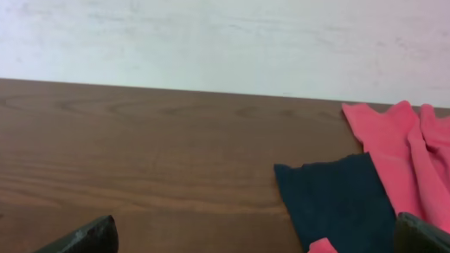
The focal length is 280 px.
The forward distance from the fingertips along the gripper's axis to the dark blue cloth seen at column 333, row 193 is 0.22 m.
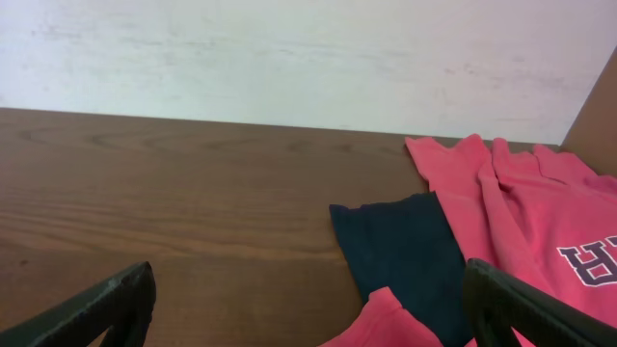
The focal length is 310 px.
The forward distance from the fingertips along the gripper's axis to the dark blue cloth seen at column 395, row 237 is 0.22 m.
